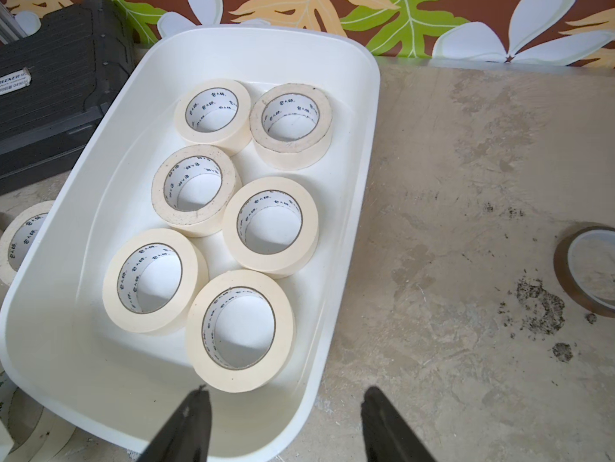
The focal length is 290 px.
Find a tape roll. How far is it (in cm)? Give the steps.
Position in the image: (199, 160)
Edge pixels: (175, 228), (214, 147)
Size in the image = sqrt((214 - 175)**2 + (228 - 147)**2) = 90 px
Physical size ~ 11.8 cm
Distance = focal length * physical size / size in the image = 290 * 11.8 / 90 = 38.0 cm
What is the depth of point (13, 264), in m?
0.377
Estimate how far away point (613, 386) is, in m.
0.283
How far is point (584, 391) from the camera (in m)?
0.285
